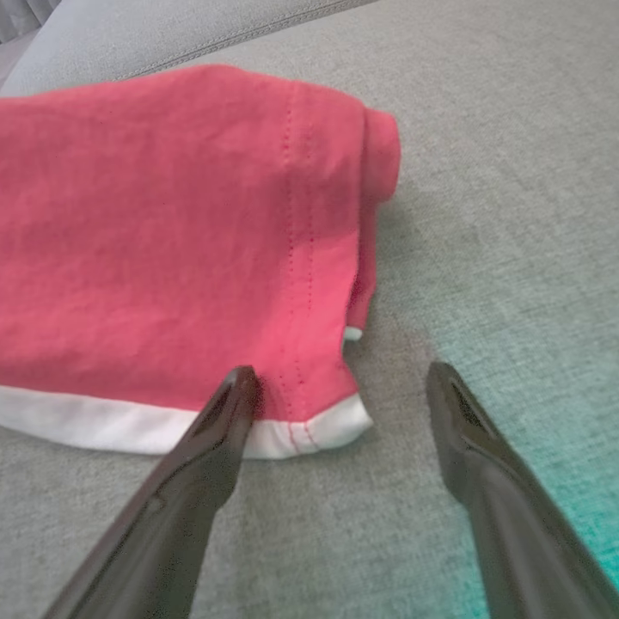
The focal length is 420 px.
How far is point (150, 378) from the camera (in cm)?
10.5
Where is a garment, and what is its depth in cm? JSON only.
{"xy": [69, 248], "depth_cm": 11.0}
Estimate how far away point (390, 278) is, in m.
0.118
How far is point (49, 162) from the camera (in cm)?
10.7
